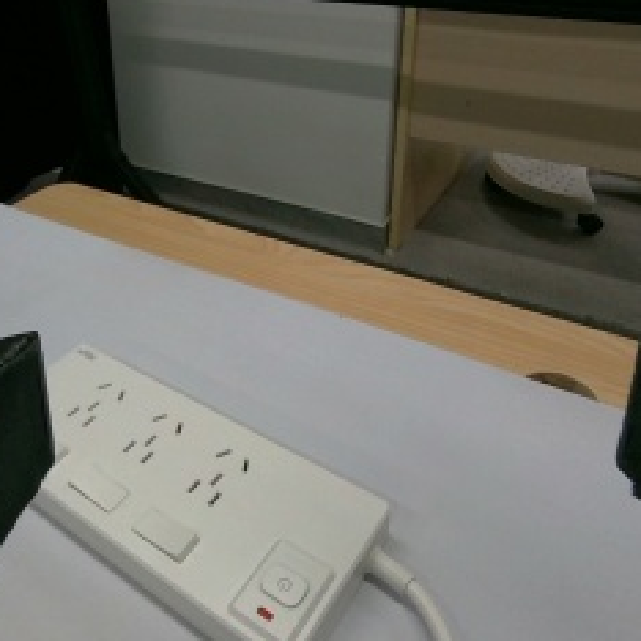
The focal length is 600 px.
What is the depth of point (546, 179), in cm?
170.7
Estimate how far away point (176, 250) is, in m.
0.540
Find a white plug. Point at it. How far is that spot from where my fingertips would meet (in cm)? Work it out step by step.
Where the fingertips would meet: at (325, 357), depth ≈ 11.2 cm
White plug: at (236, 530), depth ≈ 26.2 cm
Forward = object depth − fingertip depth = 26.2 − 11.2 = 15.0 cm
Right of the fingertips ≈ -2.7 cm
Down from the fingertips ≈ 8.7 cm
Distance = √(forward² + right² + down²) = √(15.0² + (-2.7)² + 8.7²) = 17.5 cm
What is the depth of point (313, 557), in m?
0.250
